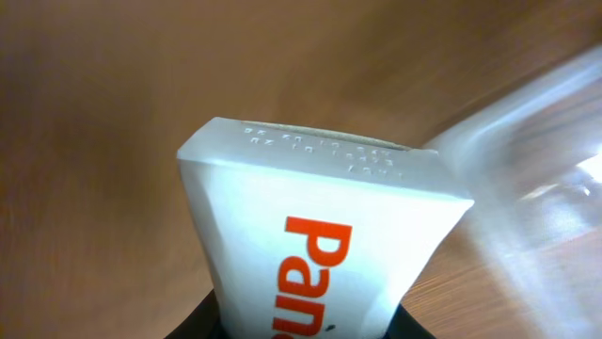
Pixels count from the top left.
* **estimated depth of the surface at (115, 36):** 25 cm
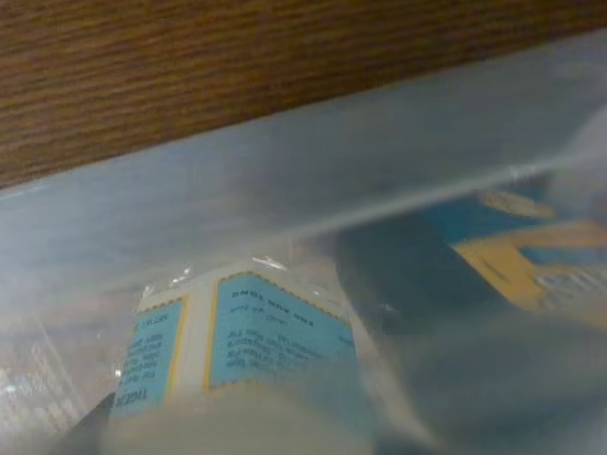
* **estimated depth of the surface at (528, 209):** 14 cm
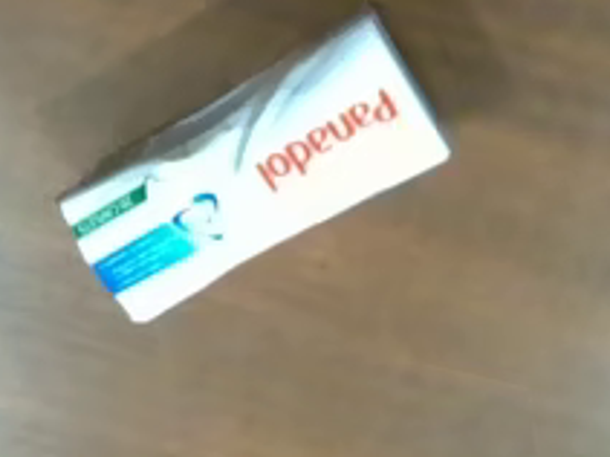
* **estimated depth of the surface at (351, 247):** 34 cm
